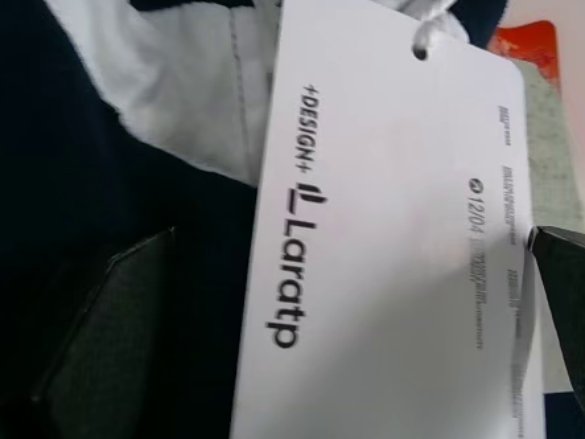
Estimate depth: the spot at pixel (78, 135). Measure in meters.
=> 0.084 meters.
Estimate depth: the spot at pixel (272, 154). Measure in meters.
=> 0.086 meters.
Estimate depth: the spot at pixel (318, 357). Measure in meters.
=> 0.080 meters.
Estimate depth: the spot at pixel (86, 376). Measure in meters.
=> 0.064 meters.
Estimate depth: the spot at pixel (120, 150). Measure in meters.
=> 0.091 meters.
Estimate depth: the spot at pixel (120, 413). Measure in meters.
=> 0.073 meters.
